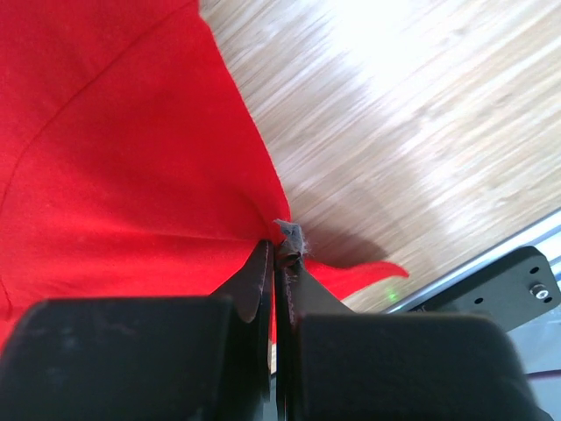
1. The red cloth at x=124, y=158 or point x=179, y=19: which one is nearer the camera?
point x=179, y=19
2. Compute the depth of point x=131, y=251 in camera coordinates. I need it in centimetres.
18.2
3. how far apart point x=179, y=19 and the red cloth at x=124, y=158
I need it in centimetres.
6.5
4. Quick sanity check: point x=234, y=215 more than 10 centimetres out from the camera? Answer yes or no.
yes
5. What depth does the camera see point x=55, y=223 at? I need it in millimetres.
170
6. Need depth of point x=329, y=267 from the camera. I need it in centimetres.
21.2
